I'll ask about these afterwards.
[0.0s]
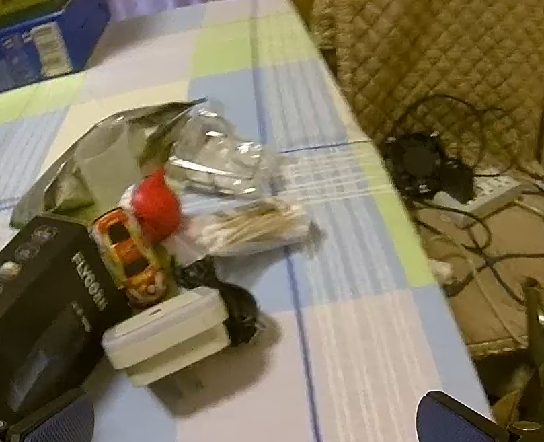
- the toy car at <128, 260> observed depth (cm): 30.1
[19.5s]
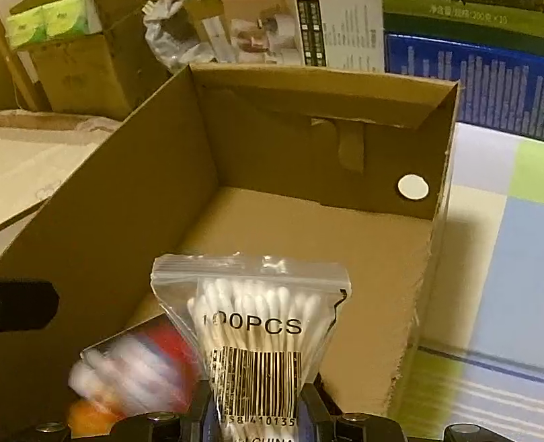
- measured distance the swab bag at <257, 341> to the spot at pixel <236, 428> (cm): 2.6
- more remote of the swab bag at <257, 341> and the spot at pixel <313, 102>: spot at pixel <313, 102>
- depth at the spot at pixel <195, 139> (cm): 41.5
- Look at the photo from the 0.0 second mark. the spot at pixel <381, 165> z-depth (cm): 40.8
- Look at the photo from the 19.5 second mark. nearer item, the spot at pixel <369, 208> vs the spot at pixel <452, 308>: spot at pixel <452, 308>
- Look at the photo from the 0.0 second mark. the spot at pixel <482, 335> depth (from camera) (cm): 63.0
